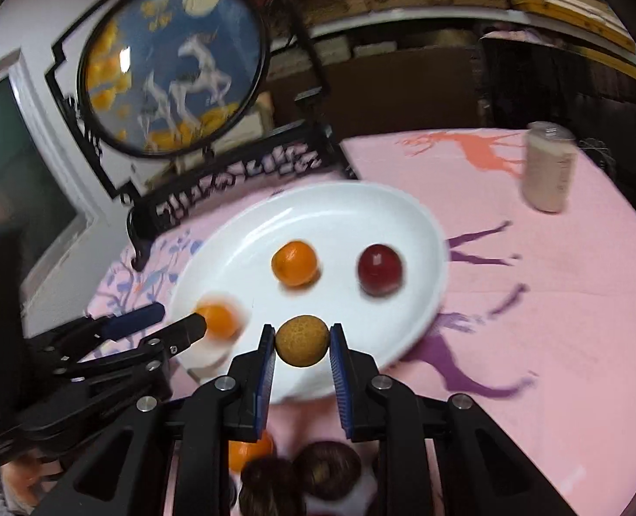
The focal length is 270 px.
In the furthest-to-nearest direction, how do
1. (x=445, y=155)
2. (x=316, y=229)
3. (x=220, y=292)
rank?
(x=445, y=155) → (x=316, y=229) → (x=220, y=292)

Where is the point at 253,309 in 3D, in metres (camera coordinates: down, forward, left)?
(0.048, 0.240, 0.060)

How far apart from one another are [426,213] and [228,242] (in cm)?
22.2

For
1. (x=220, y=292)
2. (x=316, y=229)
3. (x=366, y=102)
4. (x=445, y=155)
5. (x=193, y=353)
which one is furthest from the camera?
(x=366, y=102)

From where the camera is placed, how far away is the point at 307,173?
410 mm

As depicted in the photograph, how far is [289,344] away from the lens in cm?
11.3

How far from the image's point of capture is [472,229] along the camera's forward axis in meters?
0.235

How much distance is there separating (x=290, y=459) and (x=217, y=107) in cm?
41.4

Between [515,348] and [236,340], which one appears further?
[236,340]

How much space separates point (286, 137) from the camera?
0.367m

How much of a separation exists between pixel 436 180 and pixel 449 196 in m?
0.043

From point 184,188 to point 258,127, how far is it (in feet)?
2.595

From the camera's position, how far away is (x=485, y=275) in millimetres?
193

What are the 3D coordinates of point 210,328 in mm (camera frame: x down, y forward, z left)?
(58, 203, 88)

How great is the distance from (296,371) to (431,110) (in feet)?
3.319

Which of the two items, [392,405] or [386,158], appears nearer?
[392,405]

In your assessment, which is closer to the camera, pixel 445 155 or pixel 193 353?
pixel 193 353

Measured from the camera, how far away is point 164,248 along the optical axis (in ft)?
1.298

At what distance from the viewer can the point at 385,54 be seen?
741mm

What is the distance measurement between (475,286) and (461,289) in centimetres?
1.3

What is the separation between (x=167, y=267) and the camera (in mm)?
351

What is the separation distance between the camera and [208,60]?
0.272 metres

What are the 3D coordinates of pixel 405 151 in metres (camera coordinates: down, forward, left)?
(-0.172, 0.393, -0.142)
